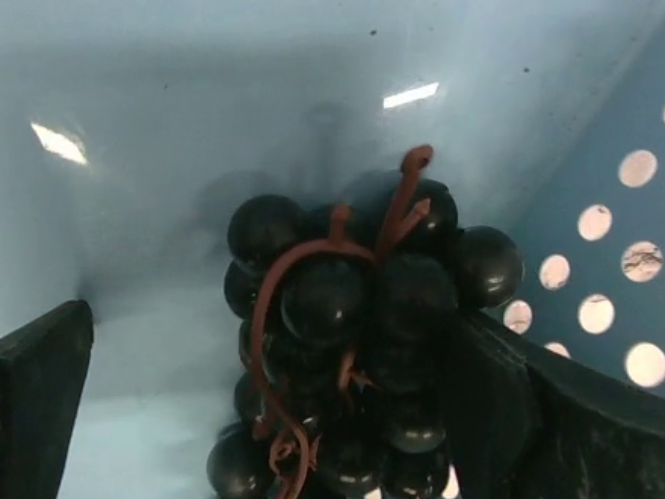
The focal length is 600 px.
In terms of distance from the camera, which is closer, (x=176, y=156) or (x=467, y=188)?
(x=176, y=156)

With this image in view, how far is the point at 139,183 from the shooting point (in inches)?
5.24

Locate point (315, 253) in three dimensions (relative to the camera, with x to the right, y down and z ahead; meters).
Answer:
(-0.004, 0.001, 0.130)

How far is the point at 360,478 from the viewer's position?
5.69 inches

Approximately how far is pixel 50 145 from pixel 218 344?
0.229ft

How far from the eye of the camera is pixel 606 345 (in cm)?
13.5

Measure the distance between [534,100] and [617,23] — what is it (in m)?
0.024

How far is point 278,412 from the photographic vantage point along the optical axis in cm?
14.0

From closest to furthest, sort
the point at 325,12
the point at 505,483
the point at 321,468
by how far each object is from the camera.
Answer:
the point at 505,483 < the point at 325,12 < the point at 321,468

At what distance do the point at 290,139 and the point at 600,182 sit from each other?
0.075 meters

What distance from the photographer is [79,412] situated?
0.547 feet

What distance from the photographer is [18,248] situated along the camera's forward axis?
135 millimetres

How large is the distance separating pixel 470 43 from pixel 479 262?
0.160 feet

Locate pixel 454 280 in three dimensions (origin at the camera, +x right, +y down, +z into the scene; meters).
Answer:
(0.027, 0.007, 0.134)

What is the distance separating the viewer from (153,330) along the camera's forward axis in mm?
156

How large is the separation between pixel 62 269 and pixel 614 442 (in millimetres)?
122

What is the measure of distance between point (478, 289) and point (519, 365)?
35mm

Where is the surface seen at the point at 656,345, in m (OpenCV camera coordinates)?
(0.066, 0.020, 0.126)

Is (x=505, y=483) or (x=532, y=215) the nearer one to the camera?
(x=505, y=483)

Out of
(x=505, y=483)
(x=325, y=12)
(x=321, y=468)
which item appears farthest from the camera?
(x=321, y=468)

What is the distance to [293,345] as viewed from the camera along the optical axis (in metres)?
0.136

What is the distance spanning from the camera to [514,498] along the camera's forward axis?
98mm

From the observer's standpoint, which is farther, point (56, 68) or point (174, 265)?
point (174, 265)
